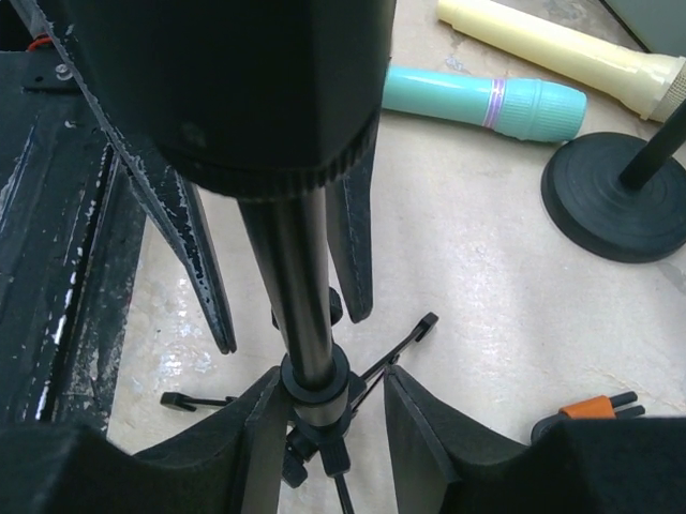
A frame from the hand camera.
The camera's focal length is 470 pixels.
- Suppose the teal microphone at (526, 107) stays put and the tan microphone at (649, 80) is blown toward it. Would the tan microphone at (649, 80) drift to the right in the photo?
= no
- If x-coordinates increased from the right edge toward the left edge, would the teal microphone at (526, 107) have a lower x-coordinate than the tan microphone at (649, 80)?
= no
- If you cut the picture in two and binned the half without the part of the tripod holder at (617, 187), which half, left or right, did you bin?
= left
